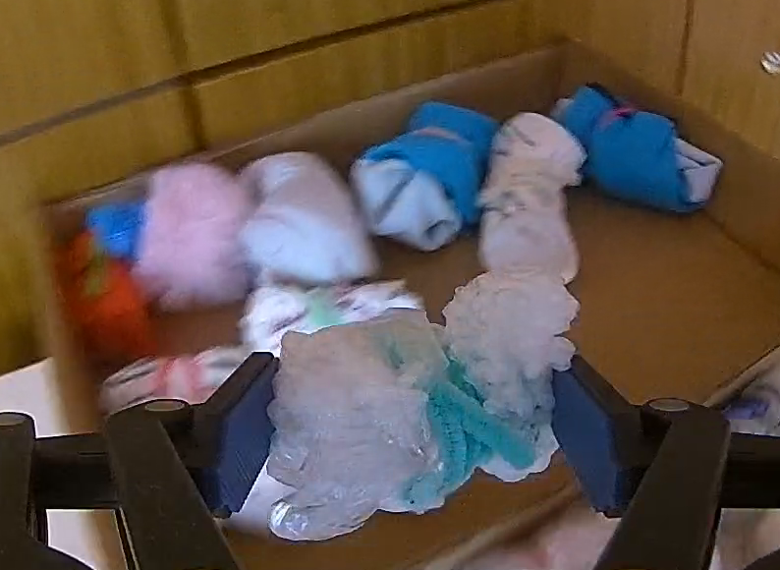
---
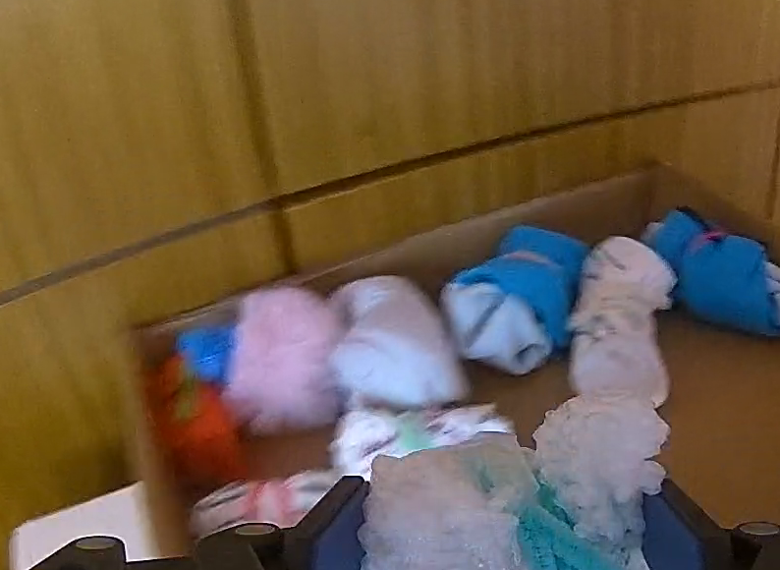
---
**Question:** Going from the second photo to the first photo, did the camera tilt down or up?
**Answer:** down

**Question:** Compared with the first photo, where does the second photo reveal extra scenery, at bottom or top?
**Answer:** top

